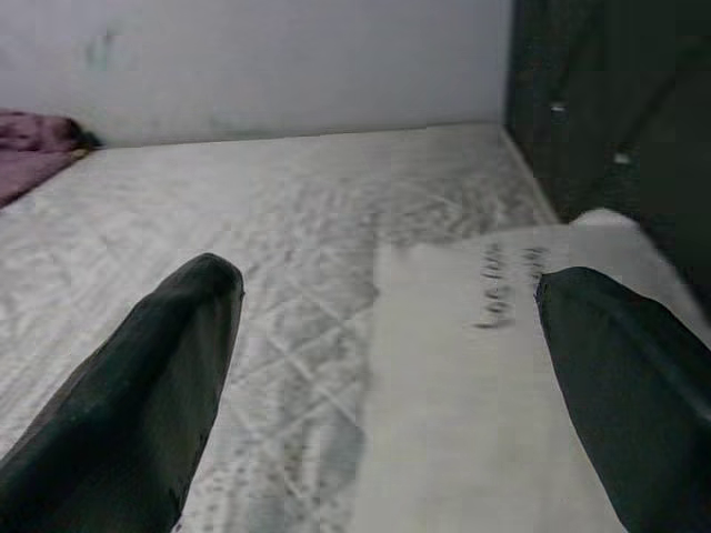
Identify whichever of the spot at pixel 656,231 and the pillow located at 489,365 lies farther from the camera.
The spot at pixel 656,231.

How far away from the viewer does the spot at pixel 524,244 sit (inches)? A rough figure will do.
19 in.

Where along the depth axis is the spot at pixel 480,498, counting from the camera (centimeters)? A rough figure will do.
28 cm.

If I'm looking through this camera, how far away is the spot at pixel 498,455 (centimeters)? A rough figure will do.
30 cm.

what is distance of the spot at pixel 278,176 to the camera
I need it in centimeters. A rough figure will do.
110 cm.

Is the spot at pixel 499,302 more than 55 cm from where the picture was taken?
No.

